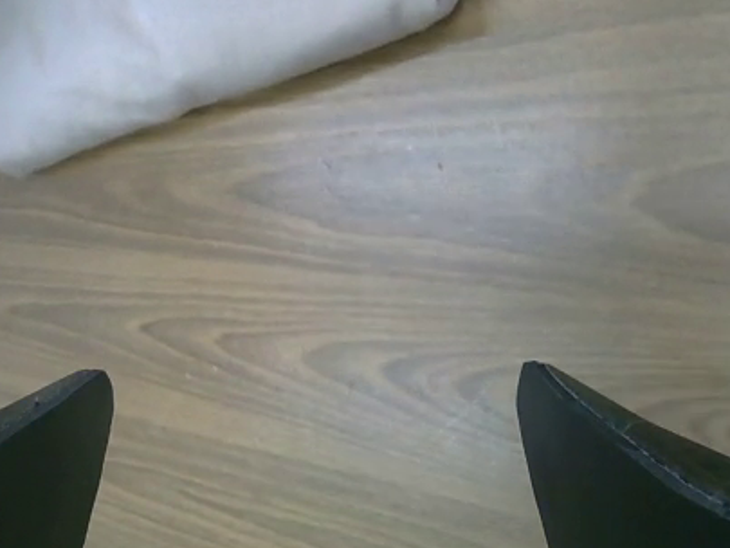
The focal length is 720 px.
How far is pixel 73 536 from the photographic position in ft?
0.406

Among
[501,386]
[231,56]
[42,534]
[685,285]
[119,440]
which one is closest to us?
[42,534]

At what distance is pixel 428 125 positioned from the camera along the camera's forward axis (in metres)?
0.252

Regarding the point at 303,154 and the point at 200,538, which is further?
the point at 200,538

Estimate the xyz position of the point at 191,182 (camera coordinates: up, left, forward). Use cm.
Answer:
(3.9, 7.5, 30.5)

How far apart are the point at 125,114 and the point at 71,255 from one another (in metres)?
0.082

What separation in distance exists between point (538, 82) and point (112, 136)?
19.1cm

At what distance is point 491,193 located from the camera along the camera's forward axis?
9.56 inches

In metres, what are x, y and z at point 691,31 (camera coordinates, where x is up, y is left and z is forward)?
(0.071, -0.095, 0.212)

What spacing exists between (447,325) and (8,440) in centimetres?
17.3

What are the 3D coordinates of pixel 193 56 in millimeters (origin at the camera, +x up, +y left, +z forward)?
(86, 68, 282)

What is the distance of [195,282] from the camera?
30.8 centimetres

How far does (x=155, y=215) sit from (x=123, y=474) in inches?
5.02

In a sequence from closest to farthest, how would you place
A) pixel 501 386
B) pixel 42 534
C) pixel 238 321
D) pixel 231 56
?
pixel 42 534 < pixel 501 386 < pixel 231 56 < pixel 238 321

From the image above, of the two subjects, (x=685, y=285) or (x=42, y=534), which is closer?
(x=42, y=534)

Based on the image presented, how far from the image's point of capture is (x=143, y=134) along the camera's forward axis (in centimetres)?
31.8

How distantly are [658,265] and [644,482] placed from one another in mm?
143

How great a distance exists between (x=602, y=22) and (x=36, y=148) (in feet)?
0.834

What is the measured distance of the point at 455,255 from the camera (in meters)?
0.250

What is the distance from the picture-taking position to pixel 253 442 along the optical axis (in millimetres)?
298

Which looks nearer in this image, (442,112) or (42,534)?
(42,534)

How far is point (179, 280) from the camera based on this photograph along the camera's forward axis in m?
0.312

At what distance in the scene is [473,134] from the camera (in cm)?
24.5
